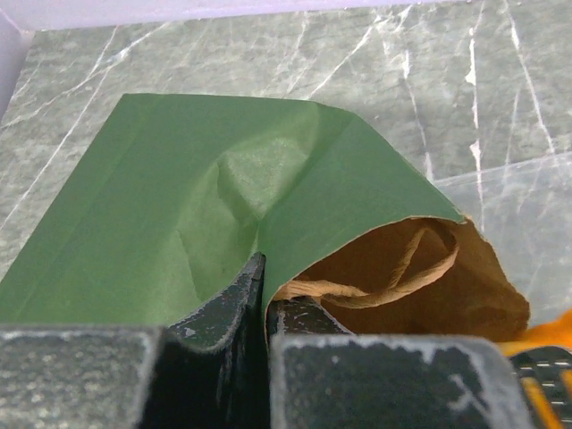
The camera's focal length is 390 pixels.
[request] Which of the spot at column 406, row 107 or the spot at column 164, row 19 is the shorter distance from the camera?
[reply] spot at column 406, row 107
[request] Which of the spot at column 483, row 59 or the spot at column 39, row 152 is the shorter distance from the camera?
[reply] spot at column 483, row 59
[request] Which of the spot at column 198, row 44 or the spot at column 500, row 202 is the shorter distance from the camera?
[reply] spot at column 500, row 202
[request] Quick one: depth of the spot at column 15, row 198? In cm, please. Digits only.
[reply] 40.1
